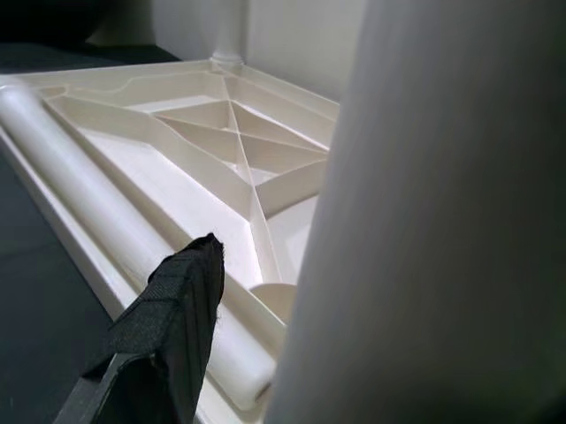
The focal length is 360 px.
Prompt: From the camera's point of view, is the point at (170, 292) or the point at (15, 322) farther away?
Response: the point at (15, 322)

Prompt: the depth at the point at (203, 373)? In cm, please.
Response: 8.4 cm

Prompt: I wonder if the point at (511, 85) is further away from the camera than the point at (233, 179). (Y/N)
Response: N

